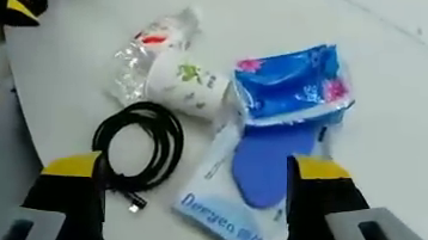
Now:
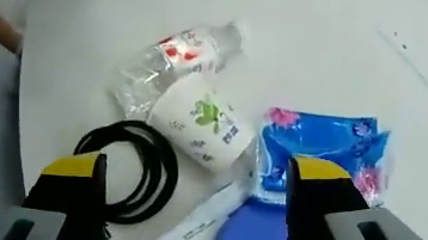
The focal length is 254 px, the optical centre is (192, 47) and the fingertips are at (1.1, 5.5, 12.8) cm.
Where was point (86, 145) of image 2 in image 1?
[101, 134]
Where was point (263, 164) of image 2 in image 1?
[245, 98]
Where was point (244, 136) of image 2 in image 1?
[222, 80]
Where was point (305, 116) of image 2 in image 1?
[268, 59]
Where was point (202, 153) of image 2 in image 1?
[195, 103]
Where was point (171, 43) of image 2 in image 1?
[142, 36]
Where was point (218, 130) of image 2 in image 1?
[201, 81]
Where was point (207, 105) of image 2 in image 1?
[186, 66]
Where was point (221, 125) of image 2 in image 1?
[202, 77]
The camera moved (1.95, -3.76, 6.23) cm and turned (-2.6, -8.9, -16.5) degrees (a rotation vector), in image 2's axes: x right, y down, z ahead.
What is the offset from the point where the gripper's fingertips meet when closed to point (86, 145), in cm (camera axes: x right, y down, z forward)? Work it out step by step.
Match in image 1: (101, 134)
Lens distortion: too large to triangulate
Depth by eye ≈ 23.4 cm
Right of the camera ≈ -11.0 cm
Down from the camera ≈ 10.2 cm
From the fingertips = (right, down, depth) - fingertips = (-11.0, 10.2, 23.4) - (1.1, 5.5, 12.8) = (-12.1, 4.7, 10.6) cm
Is that point where the fingertips would close? no
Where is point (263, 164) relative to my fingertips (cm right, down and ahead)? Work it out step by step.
Match in image 1: (245, 98)
Lens distortion: too large to triangulate
Depth by eye ≈ 19.4 cm
Right of the camera ≈ 6.1 cm
Down from the camera ≈ 10.0 cm
From the fingertips = (right, down, depth) - fingertips = (6.1, 10.0, 19.4) - (1.1, 5.5, 12.8) = (5.0, 4.5, 6.6) cm
Is that point where the fingertips would close? no
